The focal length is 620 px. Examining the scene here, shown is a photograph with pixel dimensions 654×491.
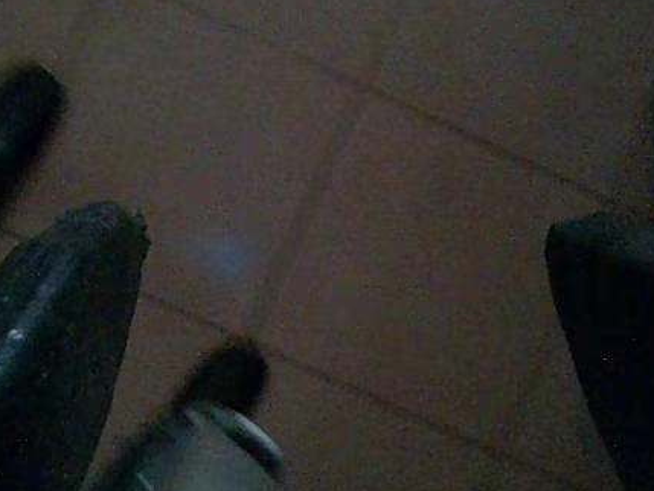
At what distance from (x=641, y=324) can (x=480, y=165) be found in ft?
1.922

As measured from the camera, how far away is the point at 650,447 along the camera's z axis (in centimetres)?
7.8

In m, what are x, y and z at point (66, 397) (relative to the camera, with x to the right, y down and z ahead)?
(-0.030, 0.017, 0.071)

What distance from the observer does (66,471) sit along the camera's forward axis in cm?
7.4

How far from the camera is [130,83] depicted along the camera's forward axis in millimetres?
599

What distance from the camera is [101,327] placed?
8.0cm

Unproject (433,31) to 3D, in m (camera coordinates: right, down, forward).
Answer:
(0.110, -0.223, 0.635)

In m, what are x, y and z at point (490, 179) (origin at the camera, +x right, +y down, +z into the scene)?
(0.166, -0.070, 0.645)

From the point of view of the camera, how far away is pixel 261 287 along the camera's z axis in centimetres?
62.1

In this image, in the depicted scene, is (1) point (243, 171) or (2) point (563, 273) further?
(1) point (243, 171)

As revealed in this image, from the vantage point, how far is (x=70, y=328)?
70 mm

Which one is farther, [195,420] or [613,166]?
[613,166]

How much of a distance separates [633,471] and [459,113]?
0.592 m

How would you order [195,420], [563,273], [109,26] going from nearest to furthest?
1. [563,273]
2. [195,420]
3. [109,26]

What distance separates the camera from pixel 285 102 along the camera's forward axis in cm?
62.1

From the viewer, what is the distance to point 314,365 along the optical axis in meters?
0.633

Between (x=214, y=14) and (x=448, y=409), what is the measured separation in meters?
0.465

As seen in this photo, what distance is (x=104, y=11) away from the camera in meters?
0.594

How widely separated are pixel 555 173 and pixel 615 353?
0.609m

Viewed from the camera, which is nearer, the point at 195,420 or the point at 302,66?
the point at 195,420

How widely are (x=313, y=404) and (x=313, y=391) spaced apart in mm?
14

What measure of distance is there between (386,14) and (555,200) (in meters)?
0.259

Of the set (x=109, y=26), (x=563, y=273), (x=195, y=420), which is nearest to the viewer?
(x=563, y=273)
